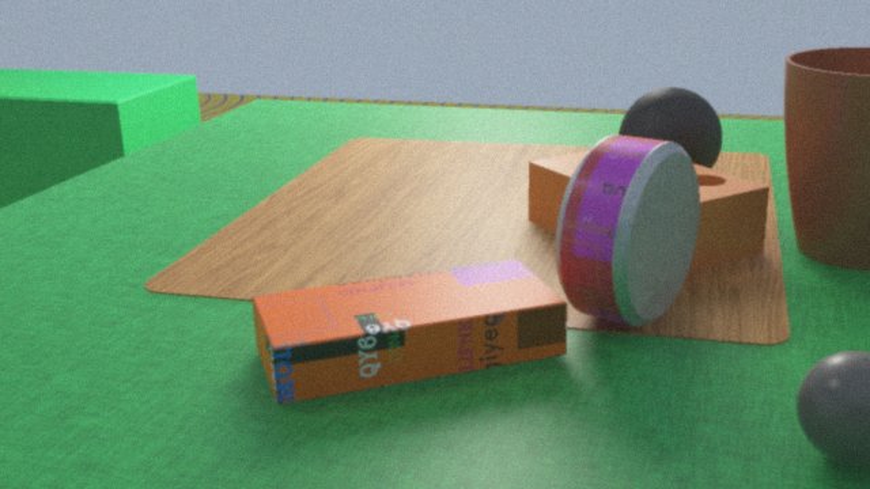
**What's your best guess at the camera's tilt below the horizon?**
20°.

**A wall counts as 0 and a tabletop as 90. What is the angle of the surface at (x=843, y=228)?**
12°.

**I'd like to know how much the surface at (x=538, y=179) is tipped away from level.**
90°.

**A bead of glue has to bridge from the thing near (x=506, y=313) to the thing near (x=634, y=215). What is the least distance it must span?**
5 mm.

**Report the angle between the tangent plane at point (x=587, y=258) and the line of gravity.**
0°.

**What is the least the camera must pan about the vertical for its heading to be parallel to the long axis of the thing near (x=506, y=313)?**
73°.

